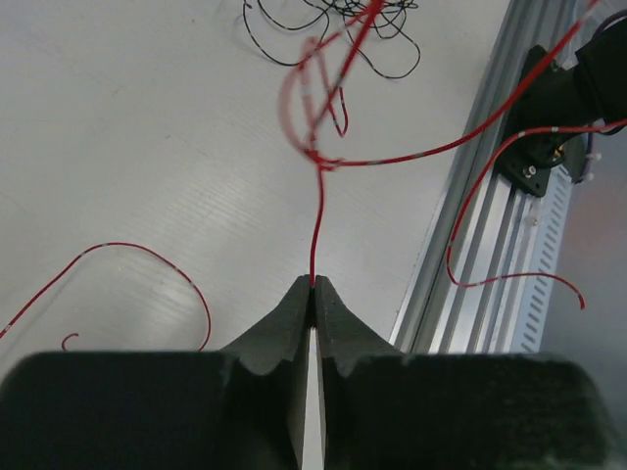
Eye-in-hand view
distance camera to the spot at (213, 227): 27.0 centimeters
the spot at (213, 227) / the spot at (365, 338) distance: 20.4 centimeters
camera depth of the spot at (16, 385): 3.2 centimeters
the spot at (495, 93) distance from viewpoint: 43.1 centimeters
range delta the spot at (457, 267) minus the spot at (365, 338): 27.4 centimeters
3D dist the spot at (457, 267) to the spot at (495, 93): 21.6 centimeters
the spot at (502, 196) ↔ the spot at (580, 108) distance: 11.3 centimeters
